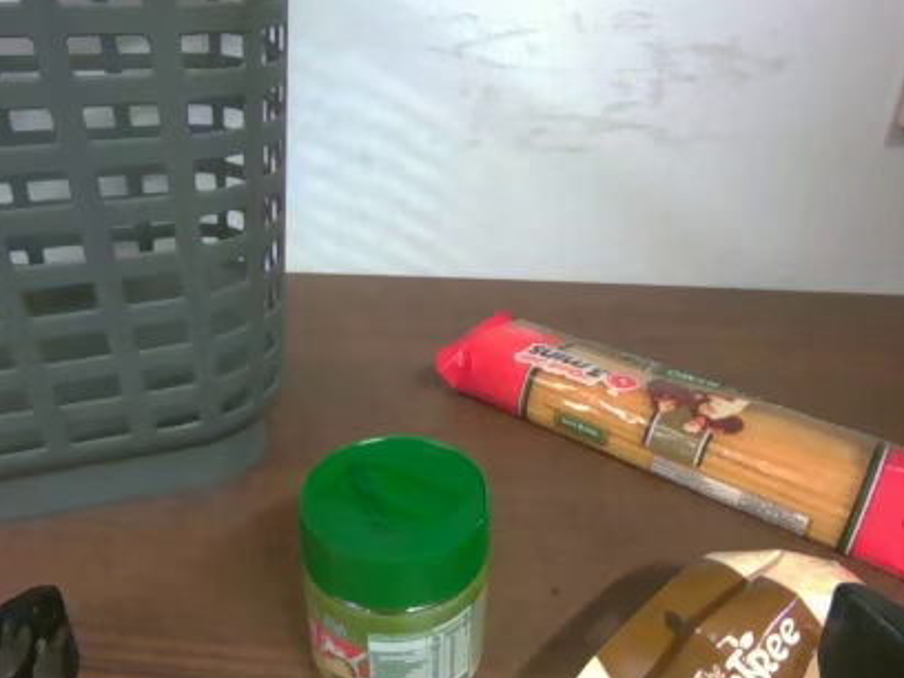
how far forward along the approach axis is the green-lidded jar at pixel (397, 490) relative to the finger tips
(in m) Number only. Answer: 0.136
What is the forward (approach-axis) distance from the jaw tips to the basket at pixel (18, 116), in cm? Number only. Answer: 19.3
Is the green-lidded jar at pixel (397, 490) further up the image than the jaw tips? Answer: yes
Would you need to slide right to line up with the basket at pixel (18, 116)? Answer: no
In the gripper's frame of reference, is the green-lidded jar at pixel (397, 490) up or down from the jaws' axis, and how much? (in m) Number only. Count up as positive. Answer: -0.074
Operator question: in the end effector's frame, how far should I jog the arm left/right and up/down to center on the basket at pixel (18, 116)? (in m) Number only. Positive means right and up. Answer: (-0.155, 0.044)
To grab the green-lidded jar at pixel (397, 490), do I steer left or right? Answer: left
